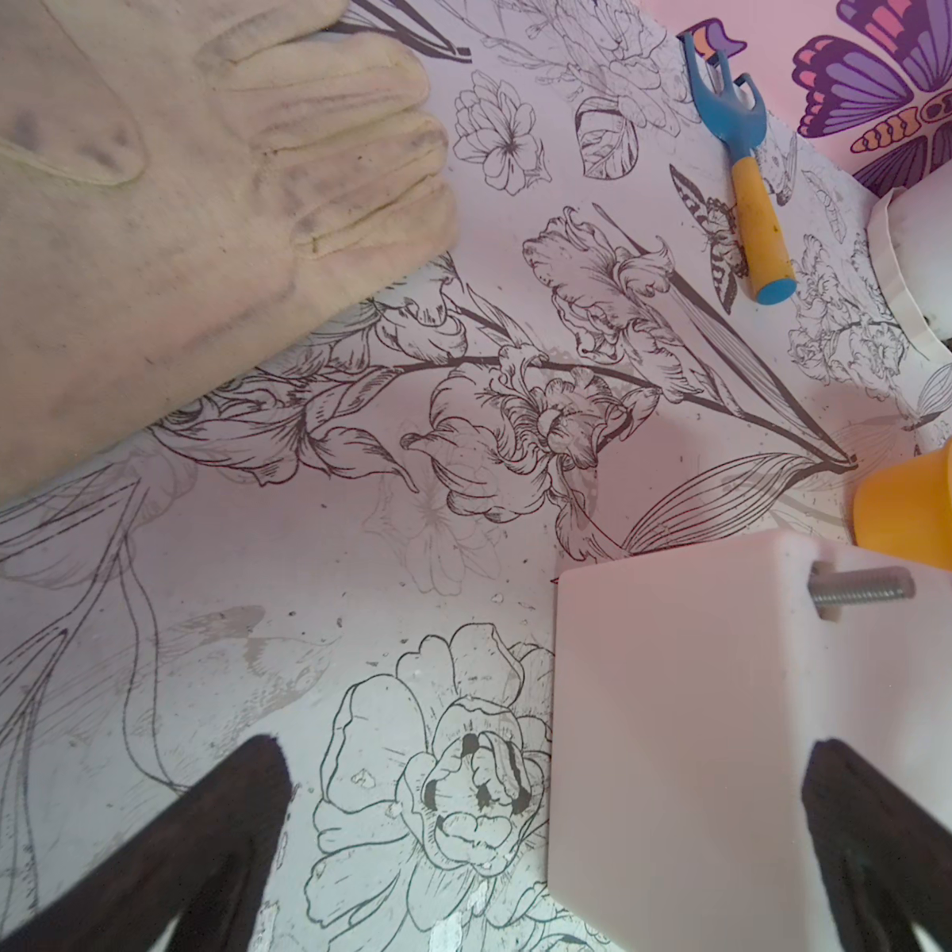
How should the jaws travel relative to themselves to get to the yellow handle @ (744,170)?
In the end effector's own frame, reaching the yellow handle @ (744,170) takes a move of 13.6 cm right, 9.3 cm up and 35.6 cm forward.
to reach the bare screw @ (860,586) the gripper should move how much each direction in its frame
The displacement from the fingertips to the bare screw @ (860,586) in the end-effector frame is 7.5 cm right, 0.6 cm up and 4.0 cm forward.
how far till the fingertips are even with the box @ (678,700)
Along where the gripper points, the separation between its tips and the box @ (678,700) is 4.7 cm.
Where does the soiled cloth glove @ (61,247) sit relative to the end effector, in its frame, along all three axes?
To touch the soiled cloth glove @ (61,247), the robot must shift its gripper 14.2 cm left, 7.1 cm up and 10.4 cm forward.
The box @ (678,700), left or right of the fingertips, and how much?
Taken left-right from the claw, the box @ (678,700) is located 3.8 cm right.
